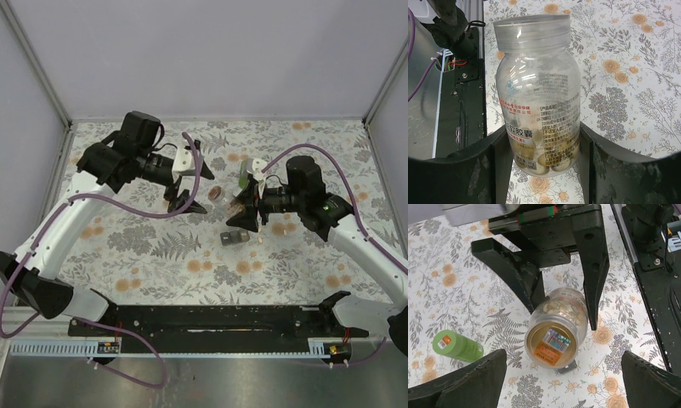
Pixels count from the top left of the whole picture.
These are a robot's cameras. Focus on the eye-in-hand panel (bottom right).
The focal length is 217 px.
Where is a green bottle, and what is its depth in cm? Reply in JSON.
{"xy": [457, 345], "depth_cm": 41.0}
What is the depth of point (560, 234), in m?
0.172
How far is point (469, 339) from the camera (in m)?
0.458
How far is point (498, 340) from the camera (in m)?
0.508
